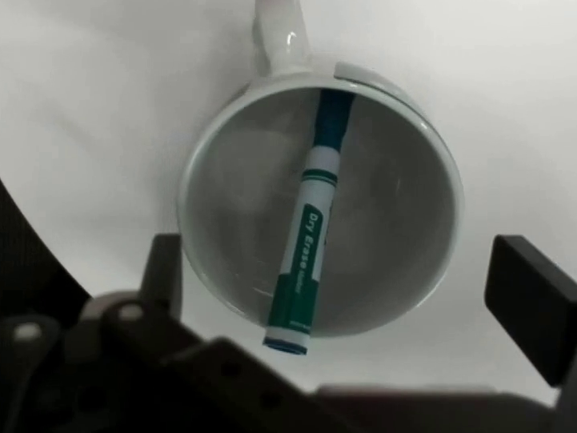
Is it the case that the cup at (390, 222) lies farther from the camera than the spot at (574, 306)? Yes.
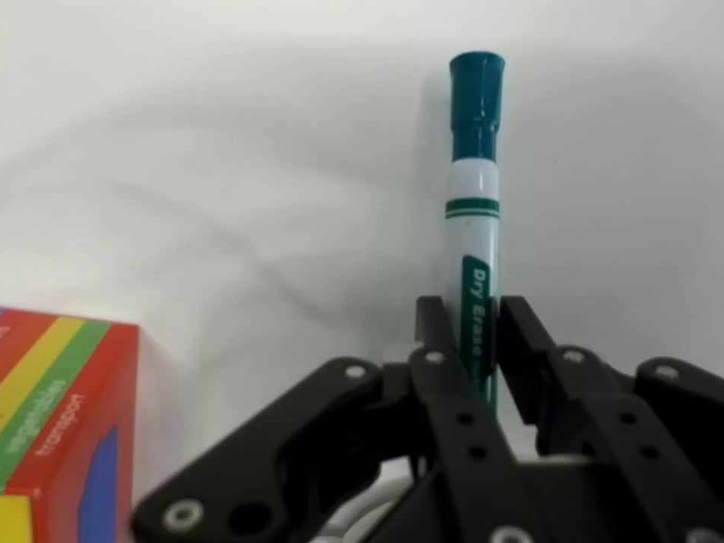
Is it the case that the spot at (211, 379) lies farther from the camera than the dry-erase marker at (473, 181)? Yes.
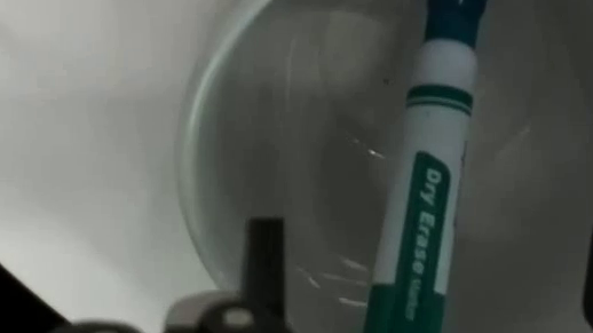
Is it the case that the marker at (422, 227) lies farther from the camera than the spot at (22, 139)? No.
